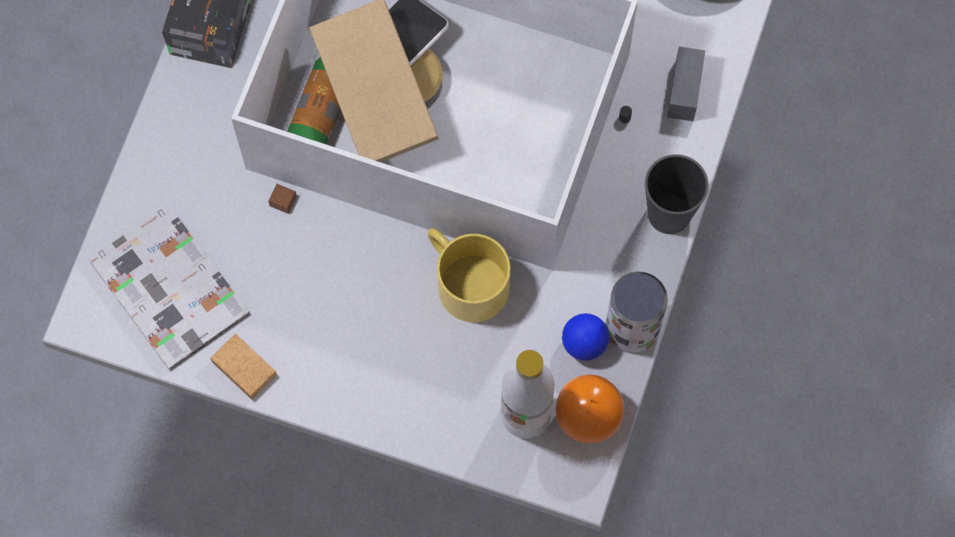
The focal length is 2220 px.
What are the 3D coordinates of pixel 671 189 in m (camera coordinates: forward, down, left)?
(2.710, -0.097, -0.237)

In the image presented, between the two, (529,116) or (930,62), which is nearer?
(529,116)

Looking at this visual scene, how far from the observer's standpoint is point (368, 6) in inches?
105.31

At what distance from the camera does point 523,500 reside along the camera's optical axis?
2.613 metres

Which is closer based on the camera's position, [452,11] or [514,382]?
[514,382]

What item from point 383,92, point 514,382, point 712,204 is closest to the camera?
point 514,382

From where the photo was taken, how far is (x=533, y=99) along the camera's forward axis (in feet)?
9.069

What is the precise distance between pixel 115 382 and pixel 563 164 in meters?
1.035

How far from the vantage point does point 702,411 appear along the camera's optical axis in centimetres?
344.6

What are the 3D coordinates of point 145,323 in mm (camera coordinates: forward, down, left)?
(2667, 66, 399)

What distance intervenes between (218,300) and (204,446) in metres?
0.799

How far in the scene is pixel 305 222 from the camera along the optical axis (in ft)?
8.919

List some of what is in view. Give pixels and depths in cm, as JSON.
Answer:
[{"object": "book", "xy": [168, 287], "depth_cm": 268.1}, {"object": "can", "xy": [636, 311], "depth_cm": 255.6}]

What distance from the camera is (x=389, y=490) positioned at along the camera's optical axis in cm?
340.9

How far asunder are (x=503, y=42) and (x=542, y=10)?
0.269 ft

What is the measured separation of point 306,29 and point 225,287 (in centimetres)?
35.3

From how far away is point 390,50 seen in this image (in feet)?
8.754

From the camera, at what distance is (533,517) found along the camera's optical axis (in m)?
3.396
